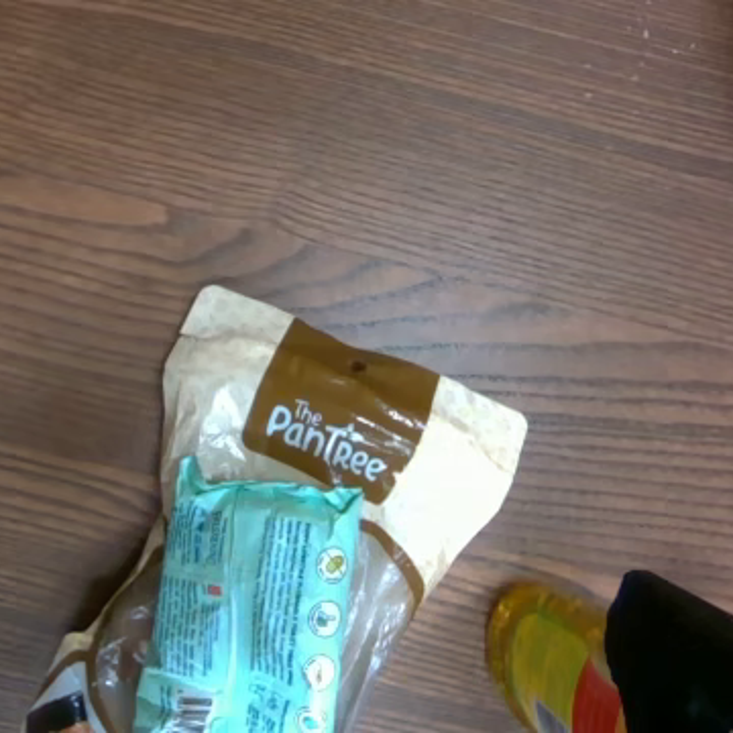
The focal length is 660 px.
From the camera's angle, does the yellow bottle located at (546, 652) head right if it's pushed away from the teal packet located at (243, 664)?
Yes
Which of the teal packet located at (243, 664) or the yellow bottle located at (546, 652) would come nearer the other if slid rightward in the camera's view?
The teal packet
